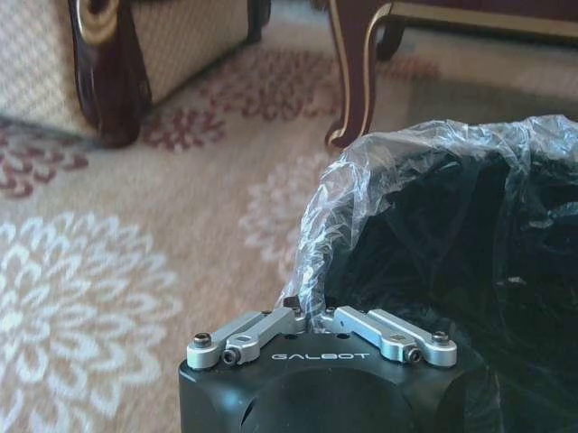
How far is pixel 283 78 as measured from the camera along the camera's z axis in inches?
45.64

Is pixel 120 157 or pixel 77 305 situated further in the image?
pixel 120 157

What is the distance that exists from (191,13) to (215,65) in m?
0.281

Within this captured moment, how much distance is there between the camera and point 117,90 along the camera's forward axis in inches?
28.99

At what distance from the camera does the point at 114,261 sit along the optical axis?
0.578 m

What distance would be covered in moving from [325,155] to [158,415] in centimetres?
61.8

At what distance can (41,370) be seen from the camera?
0.447m

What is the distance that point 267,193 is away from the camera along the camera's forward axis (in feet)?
2.371

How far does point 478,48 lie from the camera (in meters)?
1.493

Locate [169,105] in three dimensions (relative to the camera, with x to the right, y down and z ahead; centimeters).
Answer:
(-33.6, -32.5, 98.8)

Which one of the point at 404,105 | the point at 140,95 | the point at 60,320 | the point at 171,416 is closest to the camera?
the point at 171,416

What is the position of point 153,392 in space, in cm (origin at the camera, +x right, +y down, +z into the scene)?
(-16.6, 21.0, 43.2)

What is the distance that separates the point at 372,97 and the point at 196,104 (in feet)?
1.648

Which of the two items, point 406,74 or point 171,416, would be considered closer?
point 171,416

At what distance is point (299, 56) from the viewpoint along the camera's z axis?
1314mm

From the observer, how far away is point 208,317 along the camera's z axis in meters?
0.512

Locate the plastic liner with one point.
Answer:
(379,180)

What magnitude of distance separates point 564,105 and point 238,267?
1151 mm
